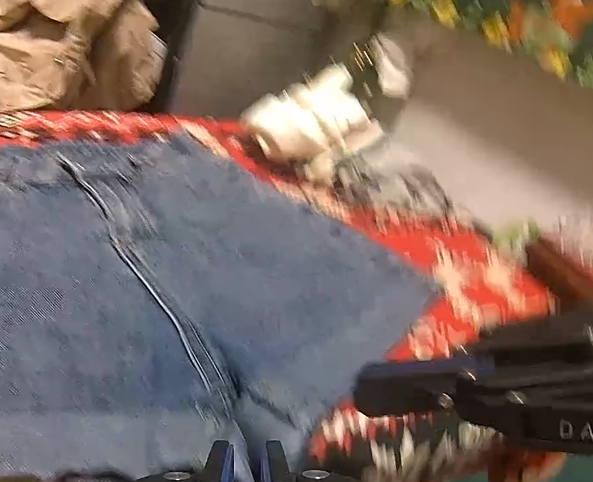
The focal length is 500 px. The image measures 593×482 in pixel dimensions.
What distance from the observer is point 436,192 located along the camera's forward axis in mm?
631

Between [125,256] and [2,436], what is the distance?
159 millimetres

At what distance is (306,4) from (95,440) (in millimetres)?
1752

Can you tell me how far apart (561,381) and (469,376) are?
40 millimetres

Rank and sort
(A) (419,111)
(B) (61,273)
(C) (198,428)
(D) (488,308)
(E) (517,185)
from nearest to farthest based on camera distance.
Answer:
(C) (198,428) → (B) (61,273) → (D) (488,308) → (E) (517,185) → (A) (419,111)

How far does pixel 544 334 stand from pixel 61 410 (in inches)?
8.98

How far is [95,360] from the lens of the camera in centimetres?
22.8

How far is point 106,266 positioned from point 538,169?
3.784 feet

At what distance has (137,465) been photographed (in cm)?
18.1

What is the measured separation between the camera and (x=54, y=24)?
0.919m

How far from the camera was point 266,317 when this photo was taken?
12.25 inches

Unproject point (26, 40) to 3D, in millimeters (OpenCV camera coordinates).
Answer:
(-576, -479, 921)

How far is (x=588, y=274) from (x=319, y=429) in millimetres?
697

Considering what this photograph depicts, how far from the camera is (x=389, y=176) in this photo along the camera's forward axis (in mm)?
614

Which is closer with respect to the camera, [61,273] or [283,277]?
[61,273]

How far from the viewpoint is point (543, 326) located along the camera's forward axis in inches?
8.77

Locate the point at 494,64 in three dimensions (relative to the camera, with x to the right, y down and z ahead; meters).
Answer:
(0.545, -0.507, 1.238)

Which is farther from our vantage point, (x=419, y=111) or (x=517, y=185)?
(x=419, y=111)

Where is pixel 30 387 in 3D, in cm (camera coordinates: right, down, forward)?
(-12.5, 6.5, 20.0)

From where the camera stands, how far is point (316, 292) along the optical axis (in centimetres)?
36.1

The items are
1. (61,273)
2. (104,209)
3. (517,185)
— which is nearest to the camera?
(61,273)

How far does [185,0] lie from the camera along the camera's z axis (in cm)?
151.5

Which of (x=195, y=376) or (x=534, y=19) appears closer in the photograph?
(x=195, y=376)
